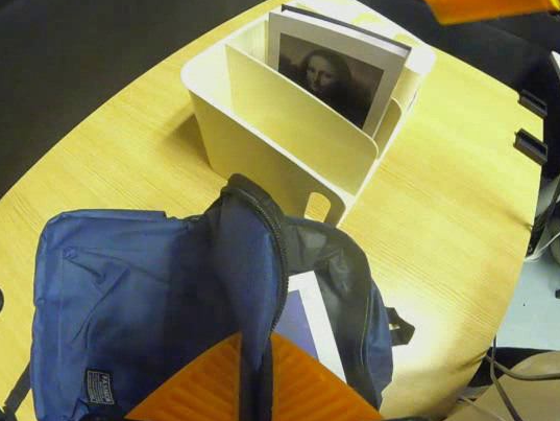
Tell me whether the spot at (177, 247) is closer to the camera than the spot at (89, 199). -> Yep
Distance to the spot at (430, 206) exceeds distance to the spot at (383, 52) by how much? -> ~18.3 centimetres
How far into the scene is the spot at (287, 26), counting from the camera? -> ~32.3 centimetres
Tell me if the spot at (15, 386) is nearer to the camera than 20 centimetres. -> Nope
Checking: how far is the spot at (22, 297) from my camera right now? -> ~36.1 centimetres
